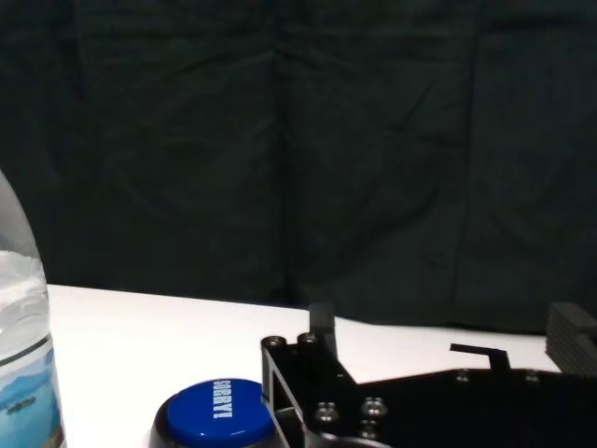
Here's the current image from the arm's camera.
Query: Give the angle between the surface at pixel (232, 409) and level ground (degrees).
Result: Approx. 12°
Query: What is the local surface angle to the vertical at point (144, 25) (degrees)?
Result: Approx. 7°
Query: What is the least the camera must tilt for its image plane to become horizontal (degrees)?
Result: Approx. 77°
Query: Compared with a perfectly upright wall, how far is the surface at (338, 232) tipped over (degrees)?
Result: Approx. 3°
